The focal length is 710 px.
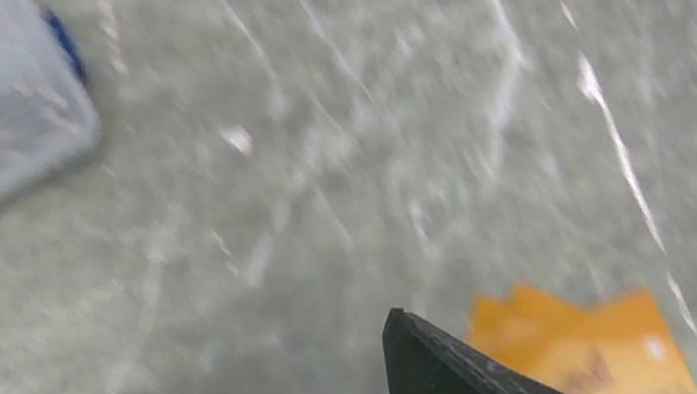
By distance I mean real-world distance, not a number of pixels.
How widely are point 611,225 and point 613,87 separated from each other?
0.071 metres

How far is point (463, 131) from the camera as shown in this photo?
360mm

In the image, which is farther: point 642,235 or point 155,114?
point 642,235

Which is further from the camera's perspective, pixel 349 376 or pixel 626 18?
pixel 626 18

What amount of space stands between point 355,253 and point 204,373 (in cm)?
8.9

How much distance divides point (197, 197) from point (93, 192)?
0.049 m

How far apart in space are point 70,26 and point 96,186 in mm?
82

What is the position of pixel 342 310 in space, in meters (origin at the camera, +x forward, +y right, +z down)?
(0.325, -0.004, 0.052)

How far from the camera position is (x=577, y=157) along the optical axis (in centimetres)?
36.9

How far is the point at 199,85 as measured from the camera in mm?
337

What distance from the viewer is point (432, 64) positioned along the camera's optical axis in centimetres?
36.6

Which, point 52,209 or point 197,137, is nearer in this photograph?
point 52,209

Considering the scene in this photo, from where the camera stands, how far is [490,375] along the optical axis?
0.109 m

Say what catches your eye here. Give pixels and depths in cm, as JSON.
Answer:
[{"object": "orange cards", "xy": [590, 355], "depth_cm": 34.2}]

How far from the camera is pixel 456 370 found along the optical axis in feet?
0.363

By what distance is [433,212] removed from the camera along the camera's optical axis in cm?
34.6

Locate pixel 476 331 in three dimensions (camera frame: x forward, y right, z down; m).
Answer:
(0.335, 0.057, 0.062)

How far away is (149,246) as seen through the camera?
0.312m
